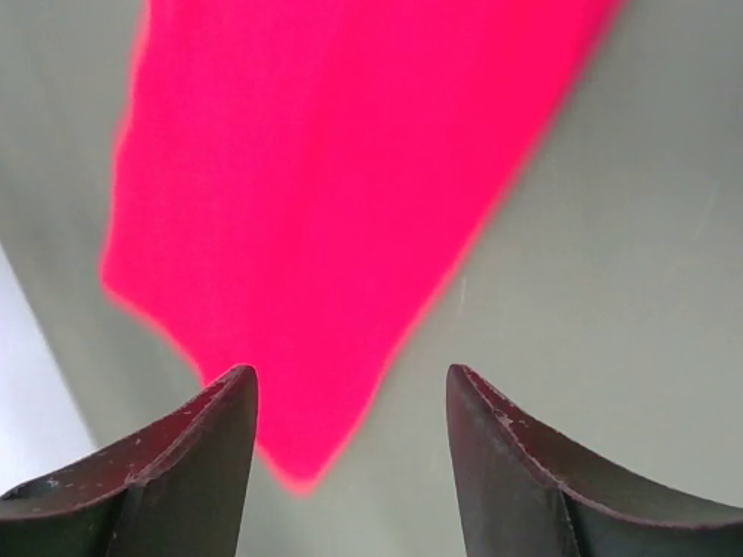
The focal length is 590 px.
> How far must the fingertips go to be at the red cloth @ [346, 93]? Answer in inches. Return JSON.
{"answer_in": 6}
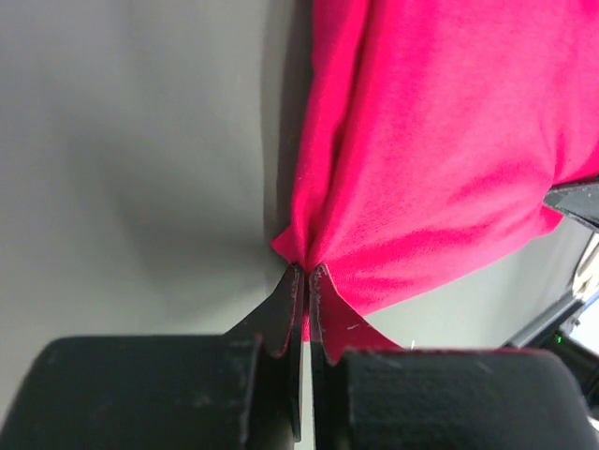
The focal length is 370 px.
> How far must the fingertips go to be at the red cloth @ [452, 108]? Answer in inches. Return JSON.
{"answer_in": 4}
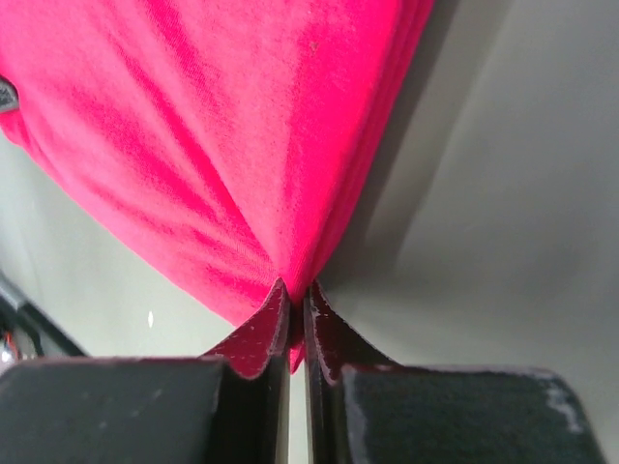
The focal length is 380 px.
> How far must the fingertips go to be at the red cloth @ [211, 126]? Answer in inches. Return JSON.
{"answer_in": 3}
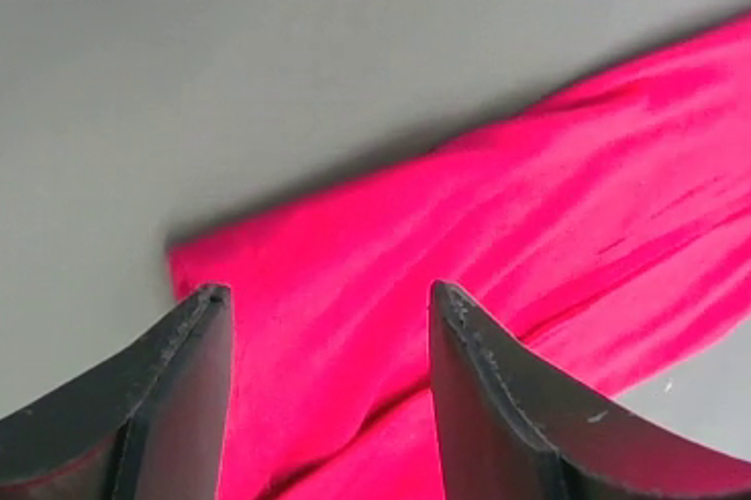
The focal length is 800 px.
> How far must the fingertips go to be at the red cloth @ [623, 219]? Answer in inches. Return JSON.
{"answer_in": 10}
